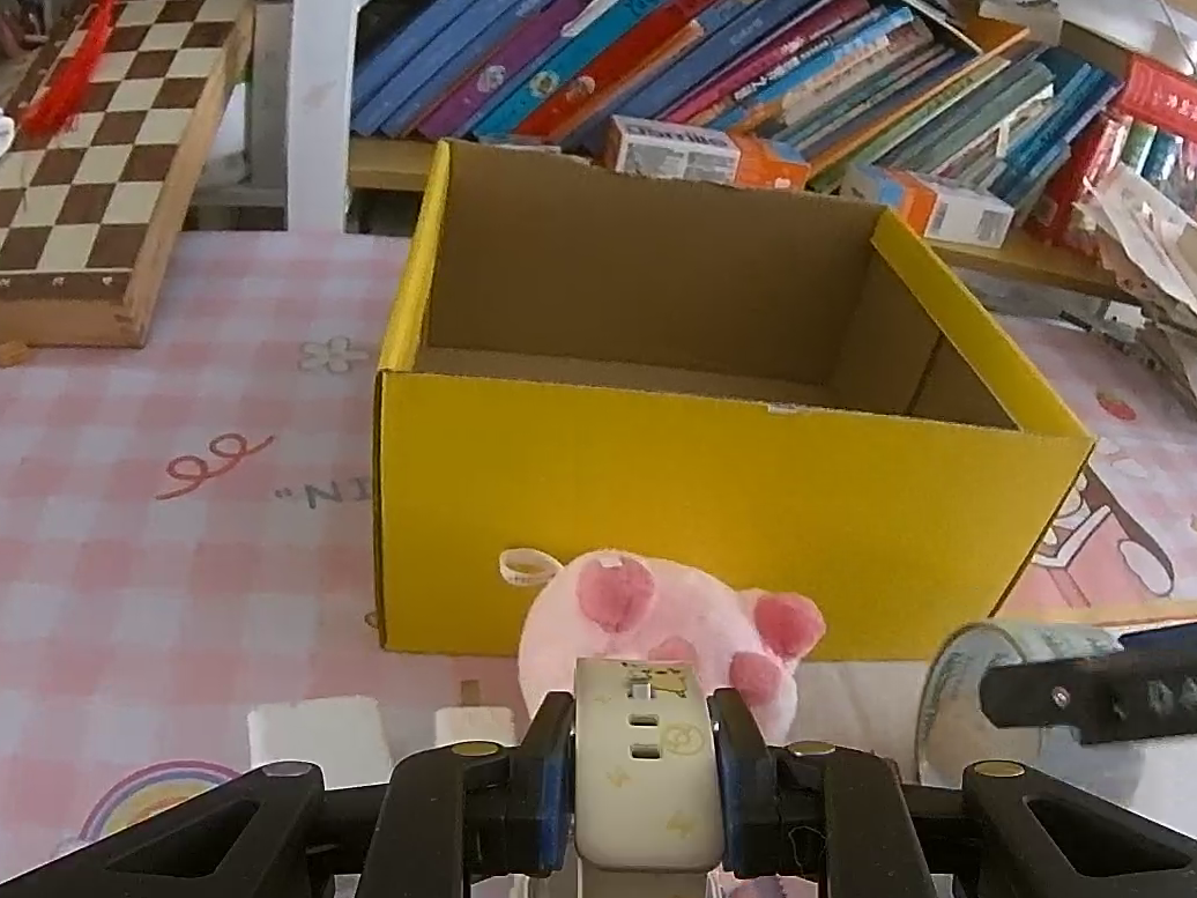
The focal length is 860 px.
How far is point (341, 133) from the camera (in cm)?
50.4
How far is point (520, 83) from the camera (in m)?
0.58
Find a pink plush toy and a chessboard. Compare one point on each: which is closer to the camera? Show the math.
Pink plush toy: at (612, 603), depth ≈ 23.2 cm
Chessboard: at (60, 249), depth ≈ 36.7 cm
Comparison: 23.2 < 36.7
Answer: pink plush toy
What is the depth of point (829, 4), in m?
0.57
